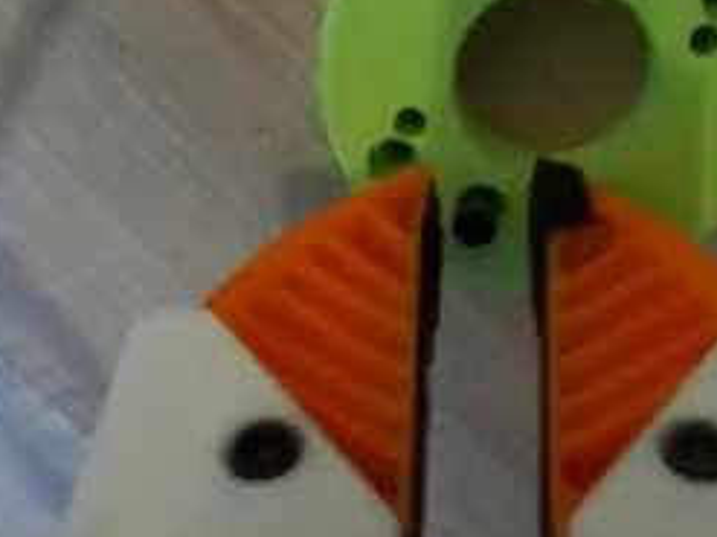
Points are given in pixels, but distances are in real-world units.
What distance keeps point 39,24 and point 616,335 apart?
12.8 cm

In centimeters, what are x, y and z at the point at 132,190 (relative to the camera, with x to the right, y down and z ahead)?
(-4.6, -1.6, 22.2)

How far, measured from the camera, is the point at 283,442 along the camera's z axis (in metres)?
0.146

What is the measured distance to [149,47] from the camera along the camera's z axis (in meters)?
0.211

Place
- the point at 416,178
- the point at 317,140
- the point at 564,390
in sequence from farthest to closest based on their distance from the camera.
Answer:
1. the point at 317,140
2. the point at 416,178
3. the point at 564,390

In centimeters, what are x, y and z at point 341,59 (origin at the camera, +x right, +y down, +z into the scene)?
(-0.3, -4.0, 20.2)

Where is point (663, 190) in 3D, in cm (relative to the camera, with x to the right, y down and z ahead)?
(5.9, -1.5, 20.2)

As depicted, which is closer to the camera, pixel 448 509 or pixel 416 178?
pixel 416 178

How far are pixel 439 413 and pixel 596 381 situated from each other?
76 mm

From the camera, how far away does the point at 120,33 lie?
21.1cm

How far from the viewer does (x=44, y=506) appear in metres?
0.249

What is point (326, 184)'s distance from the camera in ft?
0.710

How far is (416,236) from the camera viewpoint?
6.97 inches

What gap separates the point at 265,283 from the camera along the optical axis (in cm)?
17.1

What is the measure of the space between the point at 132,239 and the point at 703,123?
0.387ft

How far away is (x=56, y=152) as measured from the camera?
0.725 ft

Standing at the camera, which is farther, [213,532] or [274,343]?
[274,343]

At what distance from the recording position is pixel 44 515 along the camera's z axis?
250 mm

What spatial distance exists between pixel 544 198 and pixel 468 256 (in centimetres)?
2.2

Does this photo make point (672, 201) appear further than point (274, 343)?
Yes

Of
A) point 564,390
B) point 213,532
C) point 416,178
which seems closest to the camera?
point 213,532

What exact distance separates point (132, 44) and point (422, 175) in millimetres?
68

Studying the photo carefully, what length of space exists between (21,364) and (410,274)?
0.105m
